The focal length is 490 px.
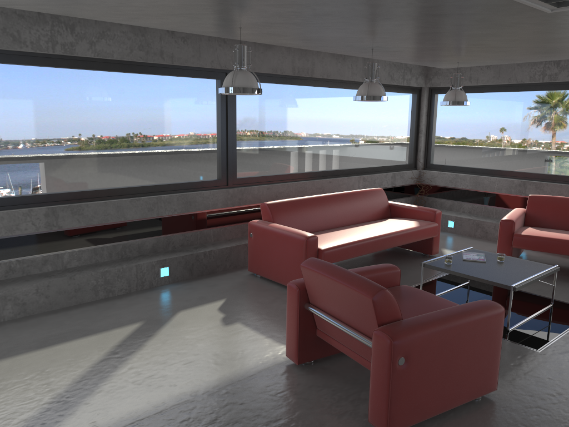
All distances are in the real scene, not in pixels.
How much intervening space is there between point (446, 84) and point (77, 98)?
6120 mm

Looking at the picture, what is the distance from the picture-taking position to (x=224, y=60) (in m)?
6.04

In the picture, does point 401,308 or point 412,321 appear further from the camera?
point 401,308

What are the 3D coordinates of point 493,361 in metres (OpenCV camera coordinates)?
(1.40, 0.99, 3.31)

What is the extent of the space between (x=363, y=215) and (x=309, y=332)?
3360 millimetres

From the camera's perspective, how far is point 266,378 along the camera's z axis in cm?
361

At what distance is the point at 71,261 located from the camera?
17.0 feet

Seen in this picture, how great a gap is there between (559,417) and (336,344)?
1498 mm

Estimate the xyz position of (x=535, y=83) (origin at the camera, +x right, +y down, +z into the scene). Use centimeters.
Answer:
(385, -199, 755)

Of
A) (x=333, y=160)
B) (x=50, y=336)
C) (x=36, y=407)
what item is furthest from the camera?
(x=333, y=160)

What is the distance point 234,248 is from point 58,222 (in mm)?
2061

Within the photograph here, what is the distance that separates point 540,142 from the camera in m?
7.66

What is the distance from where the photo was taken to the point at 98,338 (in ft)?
13.9

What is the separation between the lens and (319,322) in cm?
367

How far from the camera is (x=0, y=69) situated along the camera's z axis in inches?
182

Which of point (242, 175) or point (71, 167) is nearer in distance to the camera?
point (71, 167)

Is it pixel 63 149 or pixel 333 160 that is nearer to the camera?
pixel 63 149

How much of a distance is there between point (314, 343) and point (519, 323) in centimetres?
215

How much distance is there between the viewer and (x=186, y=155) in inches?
239

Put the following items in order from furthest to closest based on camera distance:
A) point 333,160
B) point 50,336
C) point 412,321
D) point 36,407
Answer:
1. point 333,160
2. point 50,336
3. point 36,407
4. point 412,321

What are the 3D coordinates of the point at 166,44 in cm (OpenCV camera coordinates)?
(-132, -189, 552)

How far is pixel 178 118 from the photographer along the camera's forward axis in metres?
5.91

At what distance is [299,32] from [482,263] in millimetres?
2960
